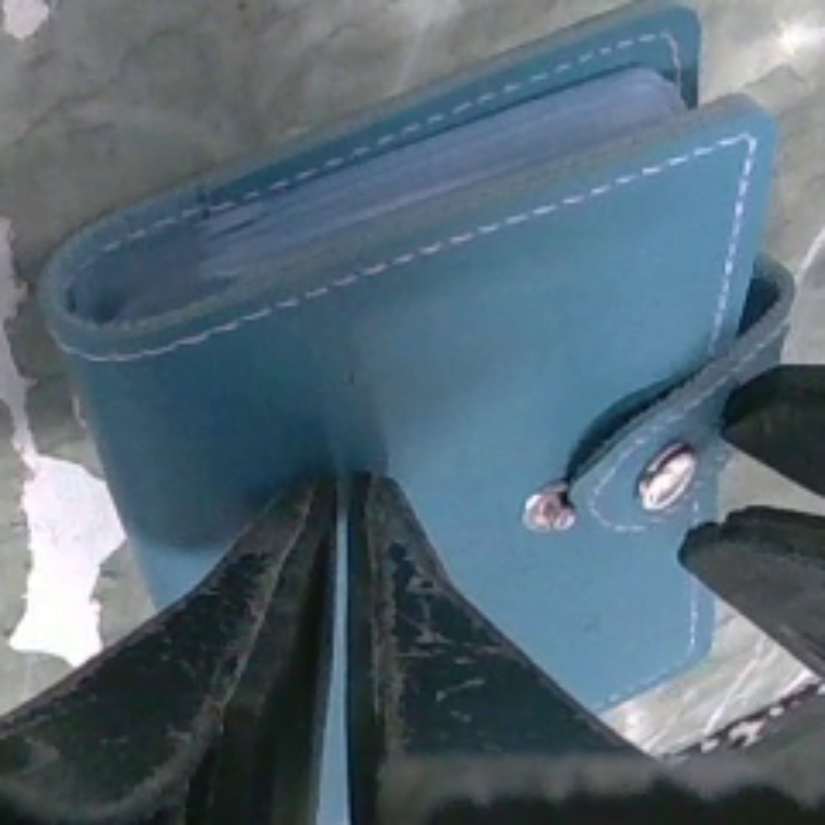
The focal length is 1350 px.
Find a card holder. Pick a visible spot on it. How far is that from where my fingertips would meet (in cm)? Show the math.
Where the fingertips would meet: pixel (403, 509), depth ≈ 14.9 cm
Card holder: pixel (520, 345), depth ≈ 14.3 cm
Forward = object depth - fingertip depth = 14.3 - 14.9 = -0.6 cm
Right of the fingertips ≈ 1.2 cm
Down from the fingertips ≈ -1.8 cm
Total distance = sqrt(forward^2 + right^2 + down^2) = sqrt((-0.6)^2 + 1.2^2 + (-1.8)^2) = 2.2 cm
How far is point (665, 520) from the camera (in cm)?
17.5
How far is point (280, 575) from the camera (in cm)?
10.8
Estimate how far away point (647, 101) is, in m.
0.142
